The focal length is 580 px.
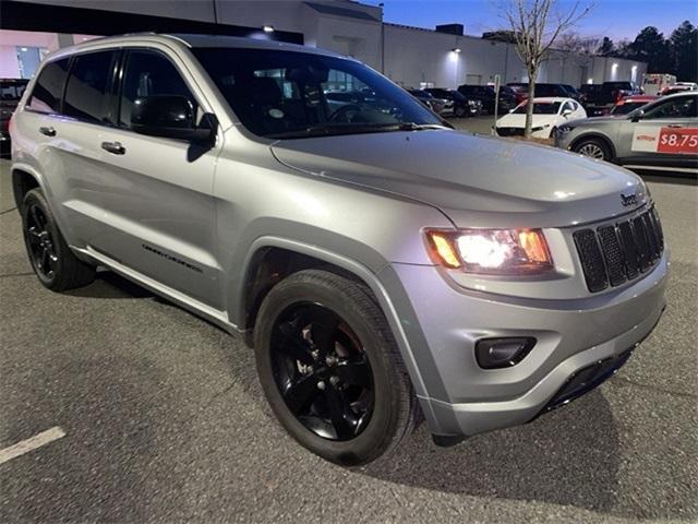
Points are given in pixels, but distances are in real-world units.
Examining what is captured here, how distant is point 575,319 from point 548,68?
6531cm

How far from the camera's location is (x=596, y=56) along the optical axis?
73188 mm

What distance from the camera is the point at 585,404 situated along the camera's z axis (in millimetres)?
3016

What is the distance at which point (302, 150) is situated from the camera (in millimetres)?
2635

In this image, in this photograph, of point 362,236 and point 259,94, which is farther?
point 259,94

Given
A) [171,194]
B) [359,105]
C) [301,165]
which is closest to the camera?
[301,165]

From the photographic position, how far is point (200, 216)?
9.52ft

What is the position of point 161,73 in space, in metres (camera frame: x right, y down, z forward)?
(-1.08, -1.08, 3.34)

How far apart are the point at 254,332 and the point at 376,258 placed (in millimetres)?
896

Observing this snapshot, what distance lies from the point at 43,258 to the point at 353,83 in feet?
9.54

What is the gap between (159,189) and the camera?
123 inches

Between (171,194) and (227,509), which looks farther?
(171,194)

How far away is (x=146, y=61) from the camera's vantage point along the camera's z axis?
136 inches

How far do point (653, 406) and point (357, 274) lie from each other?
6.14ft

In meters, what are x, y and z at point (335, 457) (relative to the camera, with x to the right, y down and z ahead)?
(-0.06, 0.85, 2.51)

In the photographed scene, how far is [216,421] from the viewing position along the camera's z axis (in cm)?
289

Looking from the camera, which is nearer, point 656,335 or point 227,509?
point 227,509

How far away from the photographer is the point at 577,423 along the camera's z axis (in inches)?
113

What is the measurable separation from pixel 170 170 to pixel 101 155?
83cm

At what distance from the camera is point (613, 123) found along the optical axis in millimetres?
11258

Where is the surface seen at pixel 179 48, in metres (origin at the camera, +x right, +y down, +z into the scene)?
(-0.94, -1.18, 3.20)

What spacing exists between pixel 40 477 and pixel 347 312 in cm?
152

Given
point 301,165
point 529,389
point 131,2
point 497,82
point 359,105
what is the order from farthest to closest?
1. point 131,2
2. point 497,82
3. point 359,105
4. point 301,165
5. point 529,389
